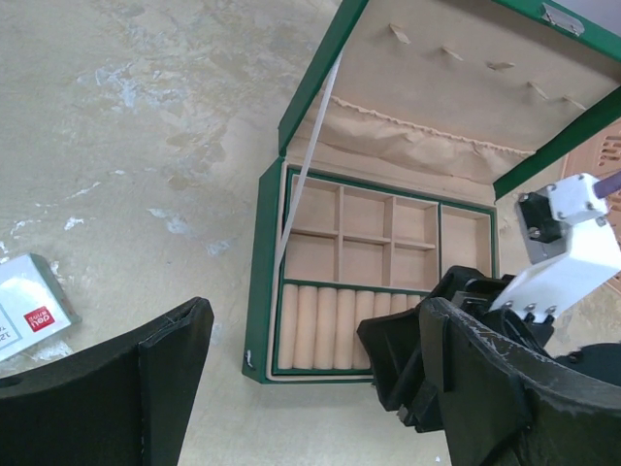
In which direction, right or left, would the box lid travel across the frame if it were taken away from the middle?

right

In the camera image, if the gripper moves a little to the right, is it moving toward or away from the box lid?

toward

